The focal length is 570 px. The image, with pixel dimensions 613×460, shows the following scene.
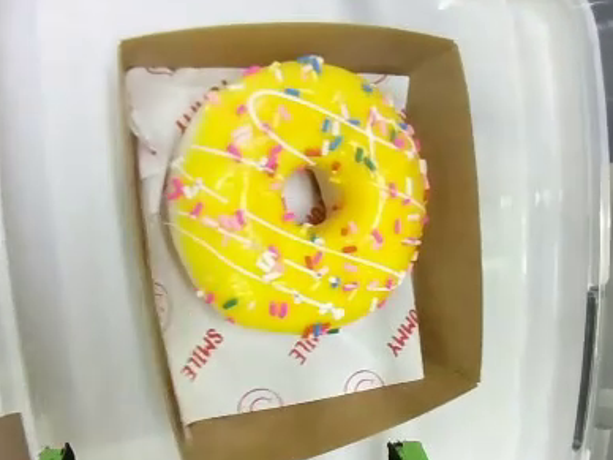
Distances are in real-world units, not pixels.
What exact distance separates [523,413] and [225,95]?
239 millimetres

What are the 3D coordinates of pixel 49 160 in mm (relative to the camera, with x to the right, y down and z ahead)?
(-81, -23, 169)

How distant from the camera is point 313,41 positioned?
19.0 centimetres

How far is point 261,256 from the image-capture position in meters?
0.171

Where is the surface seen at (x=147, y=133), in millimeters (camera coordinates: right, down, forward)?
(-49, -31, 172)

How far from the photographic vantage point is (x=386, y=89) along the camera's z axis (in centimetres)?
22.7

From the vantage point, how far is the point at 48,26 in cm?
16.3

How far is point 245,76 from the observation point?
0.178m

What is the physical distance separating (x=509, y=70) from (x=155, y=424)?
233 millimetres

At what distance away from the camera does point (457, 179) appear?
22.0 centimetres

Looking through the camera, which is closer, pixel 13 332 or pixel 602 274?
pixel 13 332

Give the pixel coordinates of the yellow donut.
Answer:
(293, 196)

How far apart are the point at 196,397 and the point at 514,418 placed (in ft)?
0.607

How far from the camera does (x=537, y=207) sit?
0.937 ft

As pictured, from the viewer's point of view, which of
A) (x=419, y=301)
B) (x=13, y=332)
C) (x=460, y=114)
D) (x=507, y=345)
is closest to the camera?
(x=13, y=332)

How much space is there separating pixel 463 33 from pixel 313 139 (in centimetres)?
12.5

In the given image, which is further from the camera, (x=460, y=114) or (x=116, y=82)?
(x=460, y=114)

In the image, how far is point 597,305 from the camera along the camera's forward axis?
286 mm
